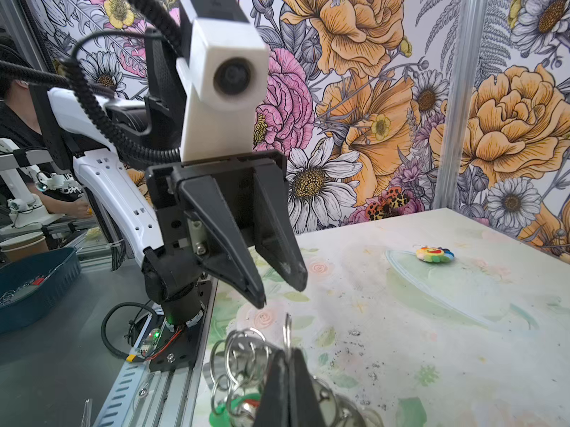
<question>Estimate how far from the lens pixel 295,104 is. (Unit: inches) A rough figure will do.</question>
<answer>From where the picture was taken, pixel 295,104 is about 26 inches away.</answer>
<question>As seen in the photo, which lies farther from the camera: pixel 70,282 or pixel 214,107?</question>
<answer>Looking at pixel 70,282 and pixel 214,107, the one further back is pixel 70,282.</answer>
<question>Depth estimate for pixel 500,313, please. (Unit: inches) A rough figure will do.</question>
<answer>From where the picture was taken, pixel 500,313 is about 15 inches away.</answer>
